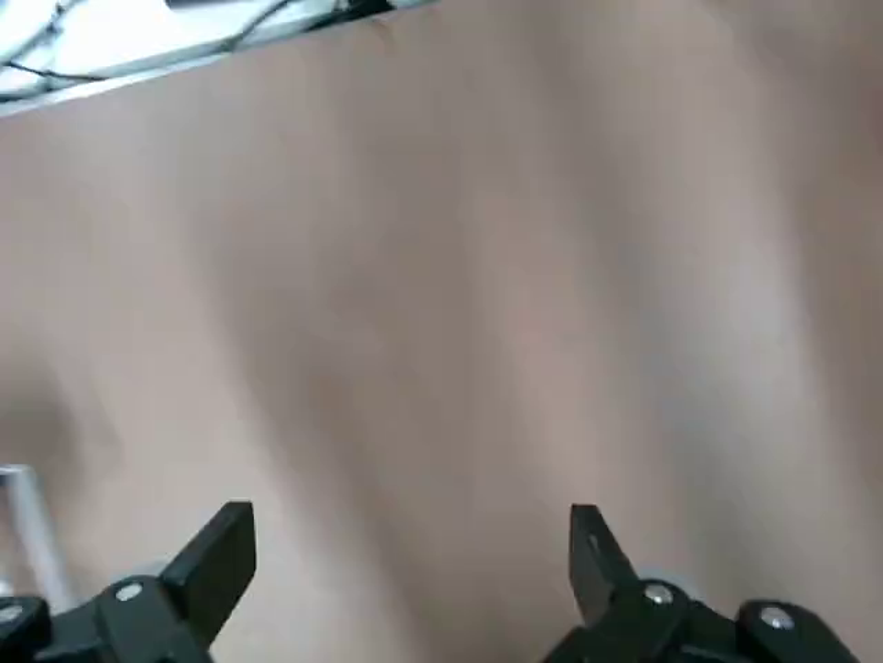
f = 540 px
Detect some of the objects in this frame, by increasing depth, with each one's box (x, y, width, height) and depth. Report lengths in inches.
1. silver metal bar: [0, 464, 76, 149], 14.6 in
2. black cable: [219, 0, 83, 52], 15.9 in

